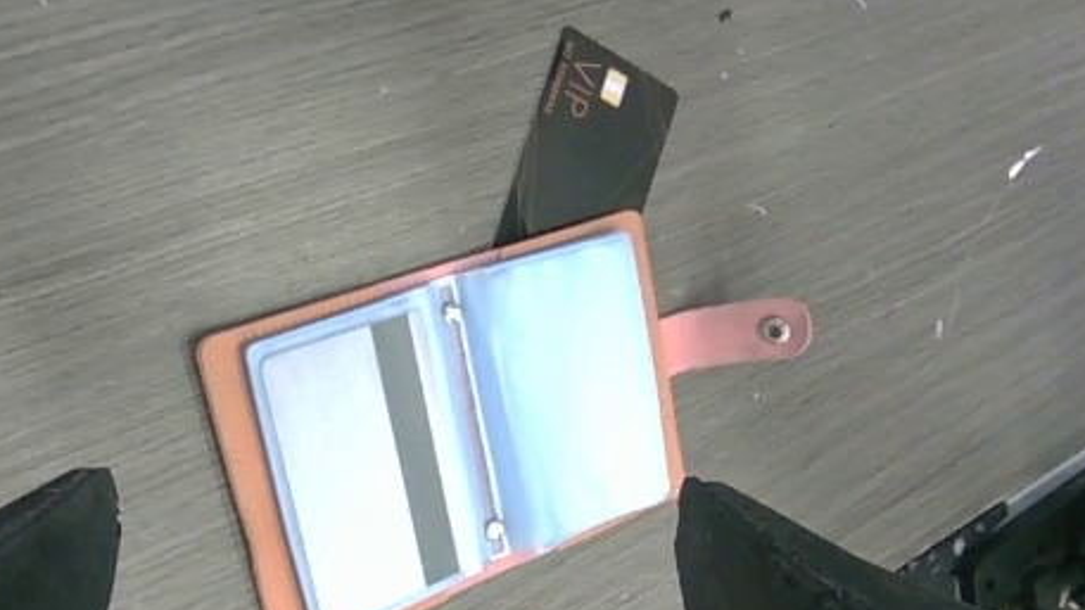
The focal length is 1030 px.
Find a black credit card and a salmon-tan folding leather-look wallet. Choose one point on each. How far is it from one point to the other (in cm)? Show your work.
Black credit card: pixel (601, 117), depth ≈ 34.2 cm
Salmon-tan folding leather-look wallet: pixel (442, 409), depth ≈ 31.7 cm
Difference across the image ≈ 11.0 cm
Depth difference = 34.2 − 31.7 = 2.5 cm
Distance = √(difference across the image² + depth difference²) = √(11.0² + 2.5²) = 11.3 cm
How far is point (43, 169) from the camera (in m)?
0.260
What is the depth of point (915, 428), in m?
0.443
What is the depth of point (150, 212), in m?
0.275
